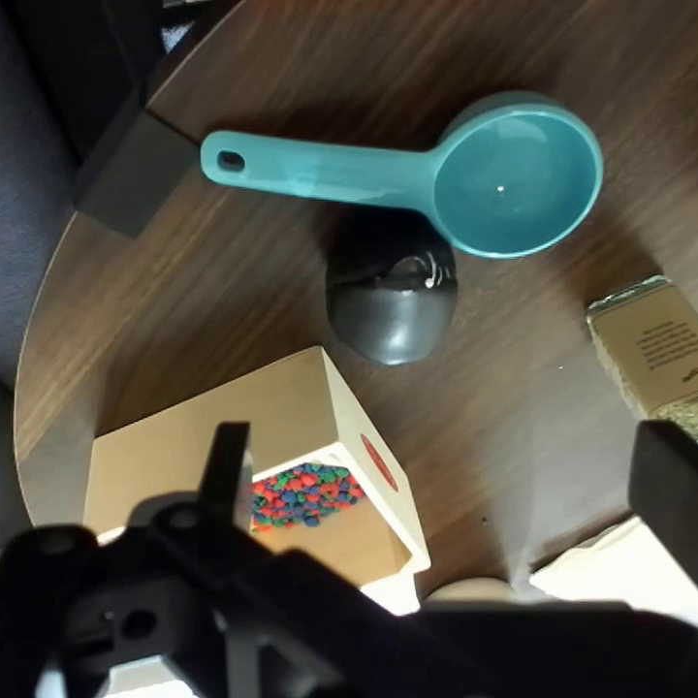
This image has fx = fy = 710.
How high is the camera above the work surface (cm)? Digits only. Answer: 24.7
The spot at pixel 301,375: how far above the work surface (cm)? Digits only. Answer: 1.5
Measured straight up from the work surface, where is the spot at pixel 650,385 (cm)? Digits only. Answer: 5.8
